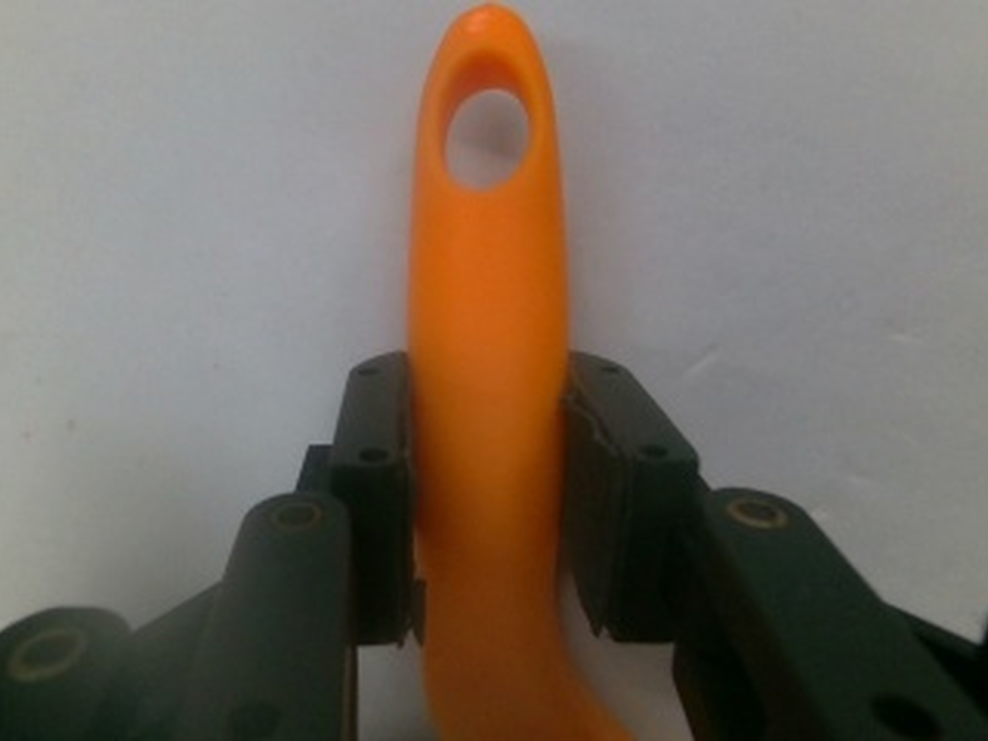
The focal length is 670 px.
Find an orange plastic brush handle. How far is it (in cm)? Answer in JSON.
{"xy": [489, 276], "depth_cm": 8.3}
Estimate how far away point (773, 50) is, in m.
0.124
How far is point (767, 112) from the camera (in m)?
0.121
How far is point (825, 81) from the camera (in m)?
0.121
